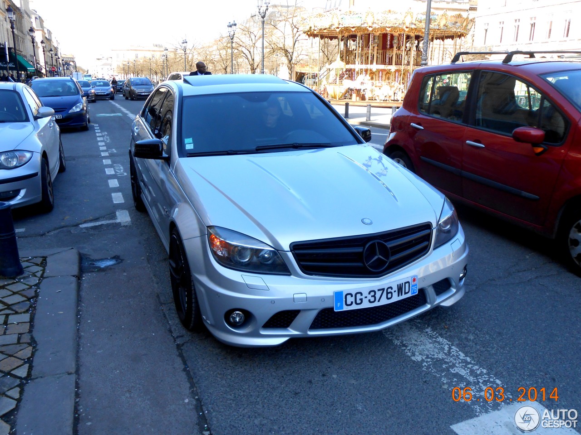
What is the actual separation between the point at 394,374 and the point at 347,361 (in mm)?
291

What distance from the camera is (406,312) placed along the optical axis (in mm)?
3215

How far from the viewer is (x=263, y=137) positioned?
4.33 metres

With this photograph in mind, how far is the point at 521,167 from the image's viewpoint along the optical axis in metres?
4.92

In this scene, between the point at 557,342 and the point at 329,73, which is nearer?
the point at 557,342

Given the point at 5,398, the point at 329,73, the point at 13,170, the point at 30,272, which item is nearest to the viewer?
the point at 5,398

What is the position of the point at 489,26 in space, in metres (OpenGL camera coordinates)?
(22.47, 21.60, -61.00)

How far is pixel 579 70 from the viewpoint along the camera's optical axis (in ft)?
16.4

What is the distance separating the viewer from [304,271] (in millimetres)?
2947

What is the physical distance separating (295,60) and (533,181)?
48.0 metres

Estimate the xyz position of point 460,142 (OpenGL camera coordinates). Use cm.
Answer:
(177, 79, -566)

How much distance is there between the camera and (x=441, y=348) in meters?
3.37

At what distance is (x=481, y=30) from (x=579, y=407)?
2640 inches

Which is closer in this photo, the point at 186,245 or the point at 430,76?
the point at 186,245

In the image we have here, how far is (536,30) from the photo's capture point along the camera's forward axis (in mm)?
54062

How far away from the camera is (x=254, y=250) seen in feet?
9.71

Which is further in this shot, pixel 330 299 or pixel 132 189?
pixel 132 189

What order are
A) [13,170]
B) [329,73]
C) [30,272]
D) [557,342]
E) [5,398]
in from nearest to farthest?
[5,398] → [557,342] → [30,272] → [13,170] → [329,73]

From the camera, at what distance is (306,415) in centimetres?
272

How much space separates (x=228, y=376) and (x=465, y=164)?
3.60 m

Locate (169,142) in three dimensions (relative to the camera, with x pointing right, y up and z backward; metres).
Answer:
(-0.95, 0.59, -4.23)

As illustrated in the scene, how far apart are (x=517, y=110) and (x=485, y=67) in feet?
2.29

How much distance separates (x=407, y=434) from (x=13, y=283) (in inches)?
128
